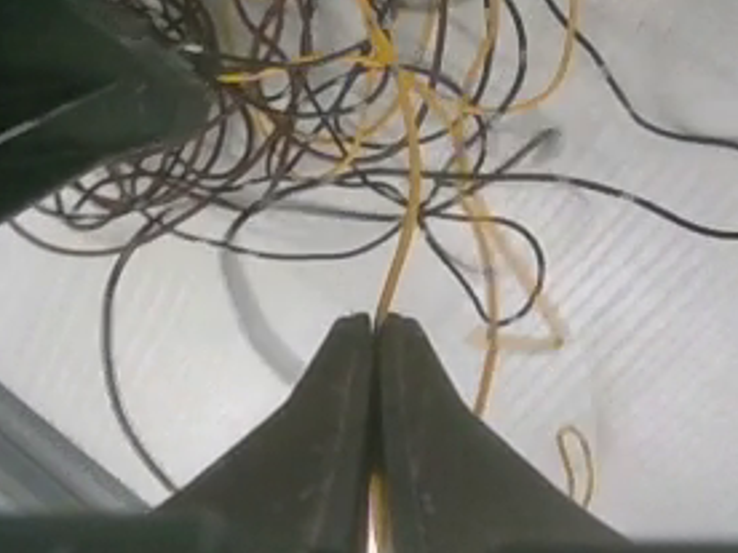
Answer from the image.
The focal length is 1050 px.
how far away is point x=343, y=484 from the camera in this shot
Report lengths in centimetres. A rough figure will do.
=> It's about 9 centimetres away.
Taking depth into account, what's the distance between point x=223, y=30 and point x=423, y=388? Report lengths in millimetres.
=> Straight line: 189 millimetres.
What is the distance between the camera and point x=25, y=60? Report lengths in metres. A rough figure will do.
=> It's roughly 0.19 metres from the lens.
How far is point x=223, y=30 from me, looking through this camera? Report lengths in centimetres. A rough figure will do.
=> The depth is 28 centimetres.
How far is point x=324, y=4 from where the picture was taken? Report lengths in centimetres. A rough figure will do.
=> Point x=324, y=4 sits about 27 centimetres away.
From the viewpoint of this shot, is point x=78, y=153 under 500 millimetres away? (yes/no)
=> yes
